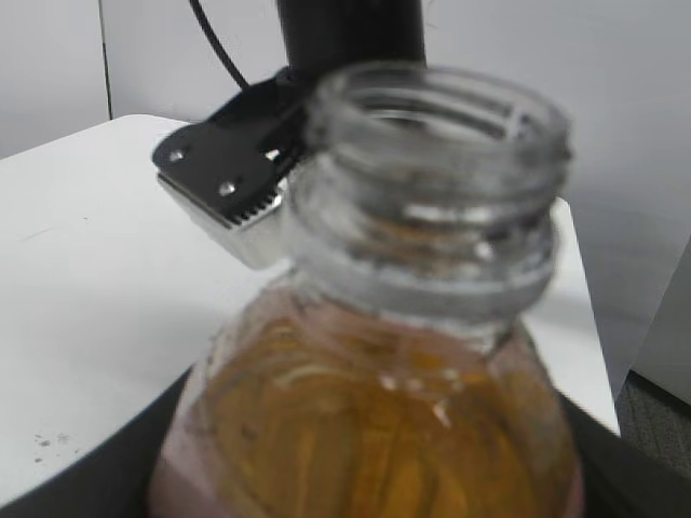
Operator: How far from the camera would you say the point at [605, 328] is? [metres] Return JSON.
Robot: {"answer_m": 0.714}
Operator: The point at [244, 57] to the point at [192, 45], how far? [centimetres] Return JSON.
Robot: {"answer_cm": 7.8}
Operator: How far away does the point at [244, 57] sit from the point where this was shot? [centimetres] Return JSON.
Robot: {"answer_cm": 70.3}
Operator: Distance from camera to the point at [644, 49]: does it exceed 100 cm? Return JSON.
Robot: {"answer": false}
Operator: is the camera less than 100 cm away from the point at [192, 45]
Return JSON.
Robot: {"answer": true}
